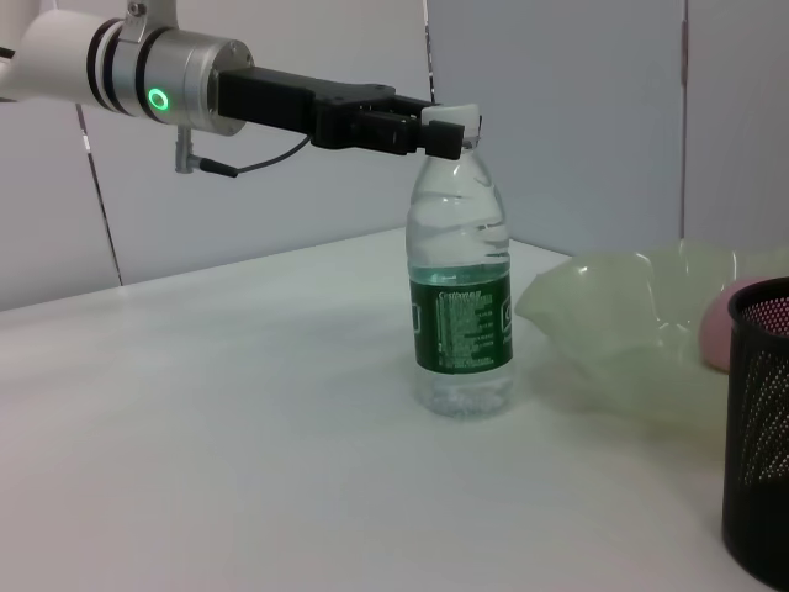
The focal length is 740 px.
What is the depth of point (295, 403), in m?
0.488
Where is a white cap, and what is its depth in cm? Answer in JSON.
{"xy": [466, 114], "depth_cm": 40.6}
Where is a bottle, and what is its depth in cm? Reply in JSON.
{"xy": [459, 239], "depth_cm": 41.2}
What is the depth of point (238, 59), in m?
0.436
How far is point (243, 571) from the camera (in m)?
0.331
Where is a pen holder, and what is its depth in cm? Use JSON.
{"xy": [757, 432], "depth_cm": 28.0}
